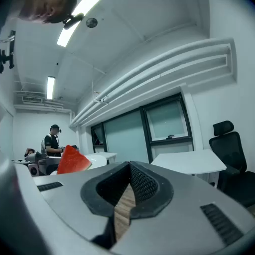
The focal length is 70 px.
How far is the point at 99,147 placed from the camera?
3061 millimetres

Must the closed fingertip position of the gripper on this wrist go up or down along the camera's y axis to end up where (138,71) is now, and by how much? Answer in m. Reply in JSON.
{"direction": "up", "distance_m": 0.830}

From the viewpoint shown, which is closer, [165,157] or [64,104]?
[165,157]

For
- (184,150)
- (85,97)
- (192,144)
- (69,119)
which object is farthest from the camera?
(69,119)

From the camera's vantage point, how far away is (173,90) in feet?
3.69

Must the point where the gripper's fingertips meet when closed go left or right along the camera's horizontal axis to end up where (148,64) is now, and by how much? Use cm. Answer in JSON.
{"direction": "right", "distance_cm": 27.4}

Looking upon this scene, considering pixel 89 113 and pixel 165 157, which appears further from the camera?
pixel 89 113

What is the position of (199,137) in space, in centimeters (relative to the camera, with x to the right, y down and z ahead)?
(103.3, 15.3, 83.6)

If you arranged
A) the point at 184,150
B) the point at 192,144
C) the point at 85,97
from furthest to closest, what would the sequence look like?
the point at 85,97 → the point at 184,150 → the point at 192,144

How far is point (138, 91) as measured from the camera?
4.690ft

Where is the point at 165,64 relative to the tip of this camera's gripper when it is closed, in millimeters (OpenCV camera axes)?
(535, -941, 683)

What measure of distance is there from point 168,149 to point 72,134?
421.3 cm

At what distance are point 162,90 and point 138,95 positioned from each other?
534 mm

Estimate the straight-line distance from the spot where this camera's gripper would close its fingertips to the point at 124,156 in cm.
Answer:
227.4

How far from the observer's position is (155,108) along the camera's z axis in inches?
62.36

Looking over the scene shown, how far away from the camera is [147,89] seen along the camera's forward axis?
1.34m

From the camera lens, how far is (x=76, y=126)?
345.3 cm

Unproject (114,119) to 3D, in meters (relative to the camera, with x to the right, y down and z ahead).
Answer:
(-0.429, -0.267, 2.409)

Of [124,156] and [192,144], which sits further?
[124,156]

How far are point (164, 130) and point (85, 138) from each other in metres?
3.25

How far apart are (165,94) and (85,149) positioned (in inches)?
148.48

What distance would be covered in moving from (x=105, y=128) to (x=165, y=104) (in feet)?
7.02

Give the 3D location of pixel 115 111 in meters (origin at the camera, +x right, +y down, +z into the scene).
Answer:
(-0.302, -0.418, 1.901)

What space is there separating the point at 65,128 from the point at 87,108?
2.50m

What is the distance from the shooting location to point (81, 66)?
5.333 ft

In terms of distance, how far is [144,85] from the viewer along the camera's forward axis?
1.25 m

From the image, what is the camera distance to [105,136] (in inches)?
108.48
